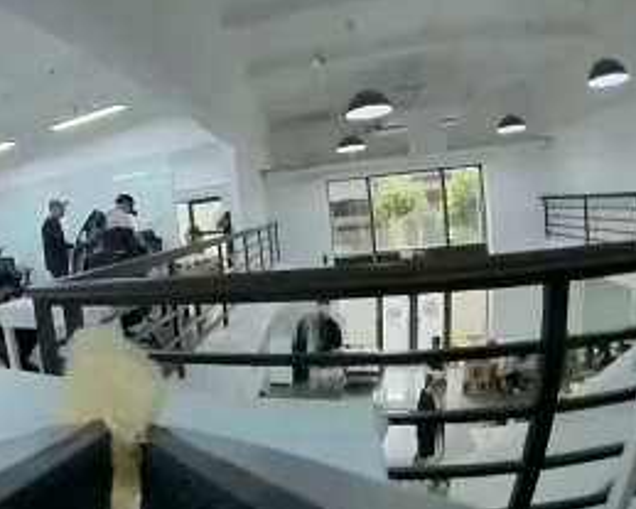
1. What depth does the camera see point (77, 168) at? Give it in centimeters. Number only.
444.3
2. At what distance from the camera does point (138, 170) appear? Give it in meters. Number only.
4.660
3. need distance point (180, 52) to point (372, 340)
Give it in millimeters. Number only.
6135
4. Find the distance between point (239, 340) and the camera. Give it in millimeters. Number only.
3315
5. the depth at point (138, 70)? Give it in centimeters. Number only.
188.4
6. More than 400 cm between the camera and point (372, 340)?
yes
